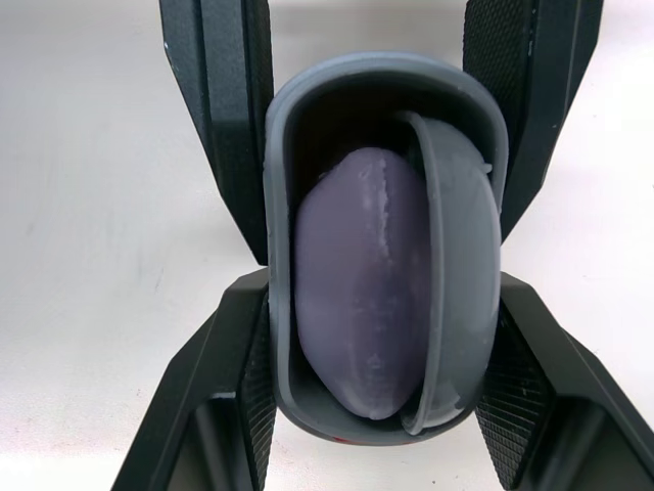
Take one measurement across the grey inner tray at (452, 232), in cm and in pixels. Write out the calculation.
Actual size ~ 4.7 cm
Endpoints: (449, 419), (454, 129)
Size in pixels = sqrt((454 - 449)**2 + (419 - 129)**2) = 290 px
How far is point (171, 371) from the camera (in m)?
0.063
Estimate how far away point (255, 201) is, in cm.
6.7
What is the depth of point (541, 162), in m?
0.068
